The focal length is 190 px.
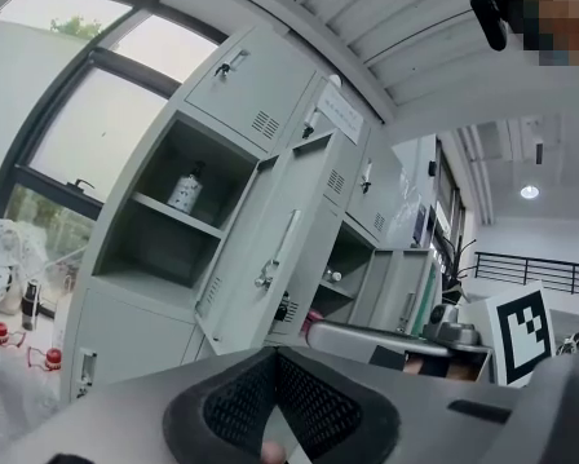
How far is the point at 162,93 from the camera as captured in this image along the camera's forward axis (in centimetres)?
92.7

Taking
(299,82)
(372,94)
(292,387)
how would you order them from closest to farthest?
1. (292,387)
2. (299,82)
3. (372,94)

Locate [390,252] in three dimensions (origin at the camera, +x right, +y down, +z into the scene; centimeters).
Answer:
(39.8, 7.6, 71.9)

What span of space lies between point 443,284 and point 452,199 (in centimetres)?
422.1

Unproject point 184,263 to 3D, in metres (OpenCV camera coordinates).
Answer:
(-0.425, 0.121, 0.714)

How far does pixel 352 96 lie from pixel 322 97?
109.3 cm

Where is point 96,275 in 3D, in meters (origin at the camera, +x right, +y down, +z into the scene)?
(-0.412, 0.085, 0.299)

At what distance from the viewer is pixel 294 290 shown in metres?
0.56

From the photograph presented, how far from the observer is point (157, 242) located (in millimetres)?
663

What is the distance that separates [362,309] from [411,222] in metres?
0.76

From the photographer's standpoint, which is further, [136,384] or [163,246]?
[163,246]

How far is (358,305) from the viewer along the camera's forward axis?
73.2 centimetres

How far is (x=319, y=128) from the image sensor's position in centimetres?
61.5

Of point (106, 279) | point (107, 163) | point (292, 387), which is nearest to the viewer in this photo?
point (292, 387)

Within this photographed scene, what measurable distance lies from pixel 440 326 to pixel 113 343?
0.57 metres

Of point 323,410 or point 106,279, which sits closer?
point 323,410

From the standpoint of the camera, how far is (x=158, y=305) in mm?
361

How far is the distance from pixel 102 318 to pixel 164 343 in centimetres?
15.3

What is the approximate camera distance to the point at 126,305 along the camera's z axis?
0.32 metres

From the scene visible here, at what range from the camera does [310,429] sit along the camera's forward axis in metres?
0.06

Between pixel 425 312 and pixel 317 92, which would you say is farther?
pixel 425 312

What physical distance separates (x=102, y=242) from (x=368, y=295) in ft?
2.77

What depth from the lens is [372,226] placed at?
770 millimetres
